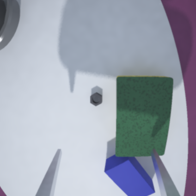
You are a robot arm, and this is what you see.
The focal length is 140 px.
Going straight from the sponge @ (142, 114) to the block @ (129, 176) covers 78 millimetres.
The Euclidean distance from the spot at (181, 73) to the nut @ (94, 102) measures 106 millimetres.
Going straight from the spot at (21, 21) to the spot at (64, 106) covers 129 millimetres.
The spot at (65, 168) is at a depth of 191 millimetres.
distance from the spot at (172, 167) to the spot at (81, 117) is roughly 147 millimetres
